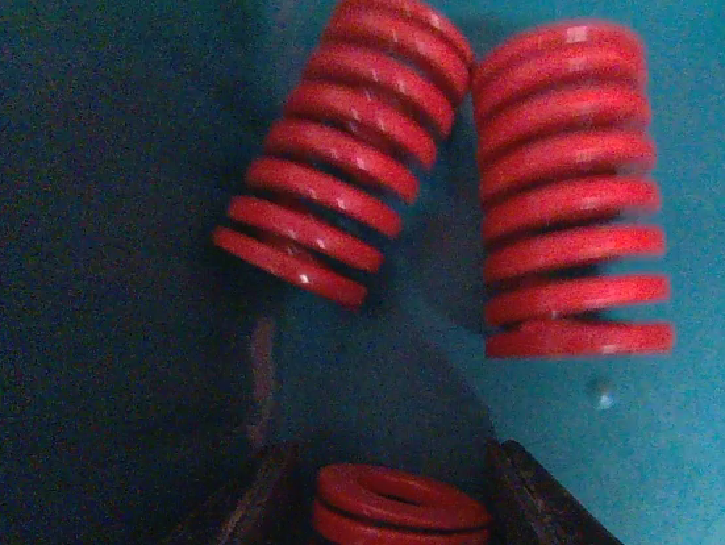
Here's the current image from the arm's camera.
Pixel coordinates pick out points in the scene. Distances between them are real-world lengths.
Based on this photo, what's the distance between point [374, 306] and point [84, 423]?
It comes to 5.5 centimetres.
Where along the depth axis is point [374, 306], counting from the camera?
Its depth is about 10.5 centimetres.
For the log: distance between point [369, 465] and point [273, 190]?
I get 5.5 centimetres.
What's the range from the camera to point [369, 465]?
It's 10.0 centimetres away.
